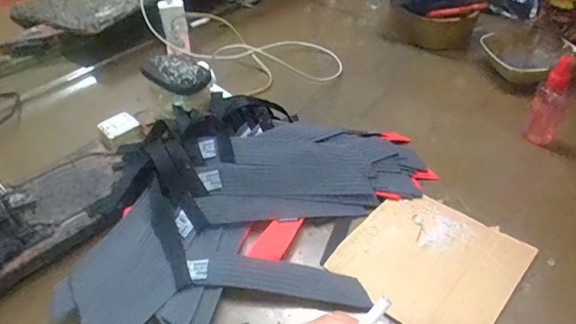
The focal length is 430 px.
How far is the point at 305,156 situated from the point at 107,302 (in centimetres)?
26.4

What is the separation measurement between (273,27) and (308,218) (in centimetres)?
73.7

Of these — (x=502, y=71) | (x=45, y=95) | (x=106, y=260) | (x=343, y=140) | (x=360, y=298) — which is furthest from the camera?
(x=45, y=95)

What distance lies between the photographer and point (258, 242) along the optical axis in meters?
0.479

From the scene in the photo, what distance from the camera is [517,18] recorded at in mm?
850

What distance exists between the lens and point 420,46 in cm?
82.7

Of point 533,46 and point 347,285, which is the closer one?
point 347,285

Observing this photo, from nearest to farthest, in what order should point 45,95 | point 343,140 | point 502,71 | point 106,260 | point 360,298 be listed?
point 360,298 → point 106,260 → point 343,140 → point 502,71 → point 45,95

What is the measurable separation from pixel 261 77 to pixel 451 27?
1.158ft

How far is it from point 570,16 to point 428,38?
0.735 feet

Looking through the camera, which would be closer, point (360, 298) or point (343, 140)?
point (360, 298)

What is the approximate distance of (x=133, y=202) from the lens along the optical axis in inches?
20.02

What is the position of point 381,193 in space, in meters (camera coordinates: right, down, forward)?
(0.112, 0.038, 0.511)

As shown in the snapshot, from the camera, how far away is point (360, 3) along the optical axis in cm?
114.0

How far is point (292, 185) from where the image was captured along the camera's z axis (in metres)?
0.506

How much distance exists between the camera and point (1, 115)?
74.3cm

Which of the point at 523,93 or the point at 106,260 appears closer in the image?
the point at 106,260

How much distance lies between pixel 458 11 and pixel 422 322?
0.545 meters

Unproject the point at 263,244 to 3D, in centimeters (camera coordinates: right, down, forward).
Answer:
(-2.7, 9.2, 47.6)

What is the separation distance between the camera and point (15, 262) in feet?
1.487

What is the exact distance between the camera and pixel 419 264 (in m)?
0.440

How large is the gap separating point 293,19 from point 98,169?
2.336 ft

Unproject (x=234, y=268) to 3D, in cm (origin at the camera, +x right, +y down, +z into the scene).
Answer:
(-5.5, 10.8, 43.4)
